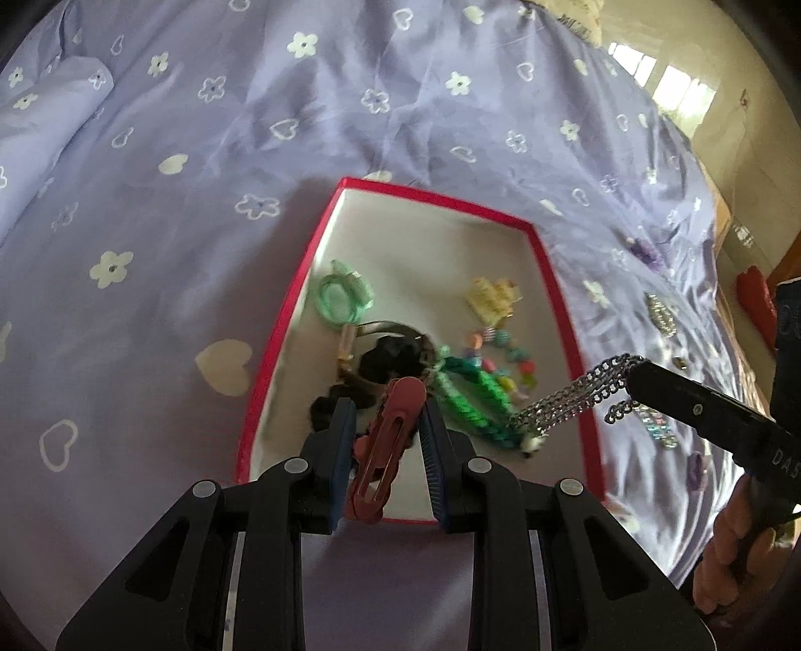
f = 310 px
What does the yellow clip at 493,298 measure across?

Roughly 40 mm

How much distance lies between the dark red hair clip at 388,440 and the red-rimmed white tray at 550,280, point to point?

Roughly 228 mm

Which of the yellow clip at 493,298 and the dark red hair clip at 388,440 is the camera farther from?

The yellow clip

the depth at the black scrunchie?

Roughly 178 mm

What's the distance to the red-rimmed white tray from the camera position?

Roughly 255 mm

